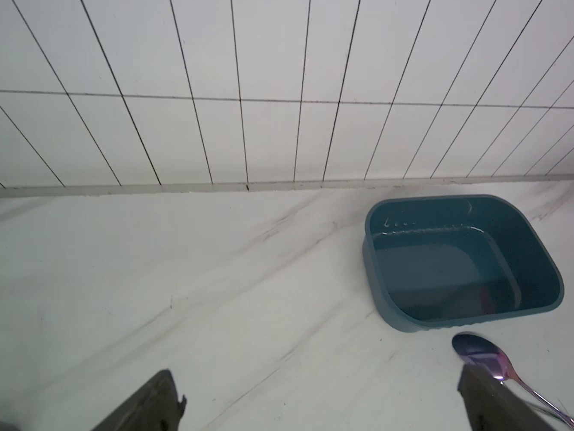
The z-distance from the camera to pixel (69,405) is 30.6 centimeters.
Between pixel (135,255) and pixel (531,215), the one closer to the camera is pixel (135,255).
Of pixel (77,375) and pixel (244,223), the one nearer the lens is pixel (77,375).
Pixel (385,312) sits 34.0 centimeters from the camera.
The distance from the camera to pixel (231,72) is 32.9 centimeters.
